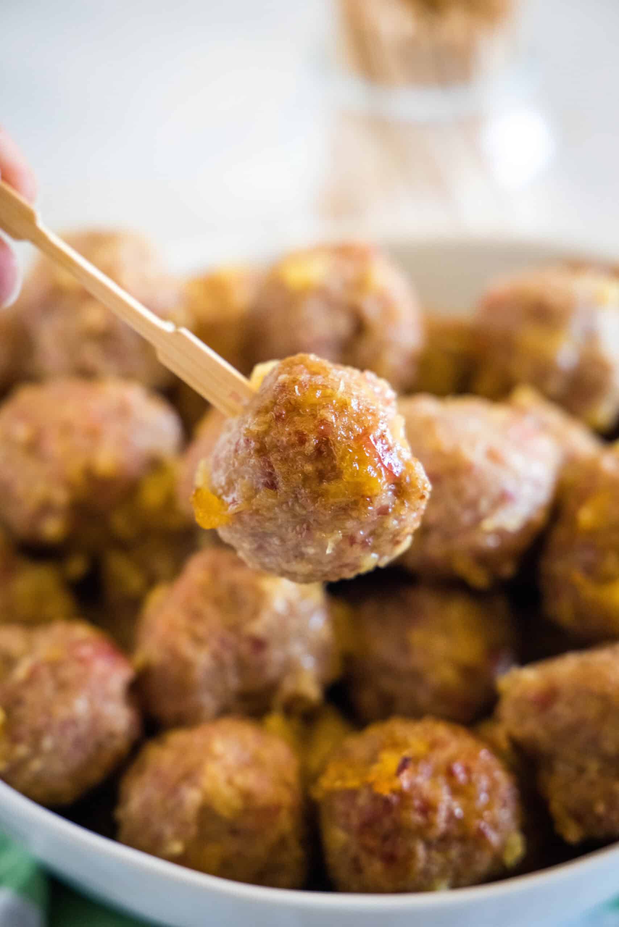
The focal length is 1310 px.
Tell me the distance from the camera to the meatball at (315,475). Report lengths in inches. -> Approximately 7.7 inches.
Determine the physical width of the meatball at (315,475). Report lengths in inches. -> Something like 1.3 inches.
